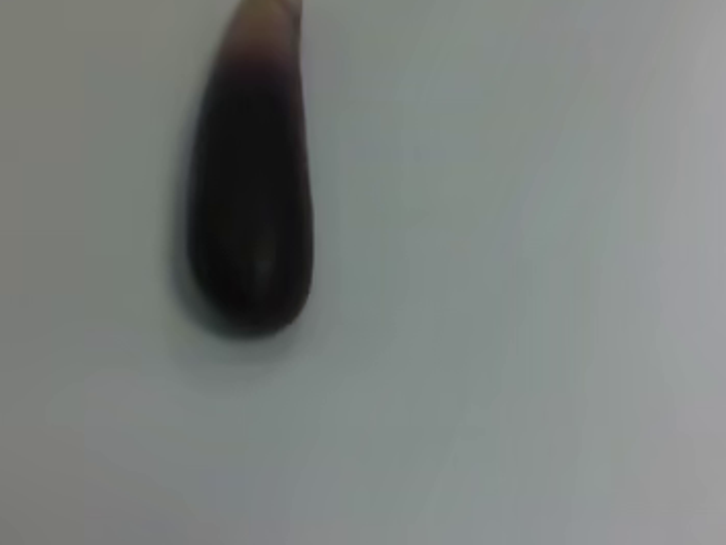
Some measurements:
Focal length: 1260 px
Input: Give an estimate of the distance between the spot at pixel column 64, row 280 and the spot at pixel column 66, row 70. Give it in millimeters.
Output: About 89 millimeters
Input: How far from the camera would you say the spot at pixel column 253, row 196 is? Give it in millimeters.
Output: About 396 millimeters
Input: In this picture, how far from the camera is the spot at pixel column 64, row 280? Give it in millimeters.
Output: About 418 millimeters
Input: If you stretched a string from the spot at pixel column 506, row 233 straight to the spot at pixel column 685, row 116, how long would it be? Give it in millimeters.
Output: About 79 millimeters
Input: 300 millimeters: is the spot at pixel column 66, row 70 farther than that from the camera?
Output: Yes
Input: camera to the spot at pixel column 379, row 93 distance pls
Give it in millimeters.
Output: About 452 millimeters
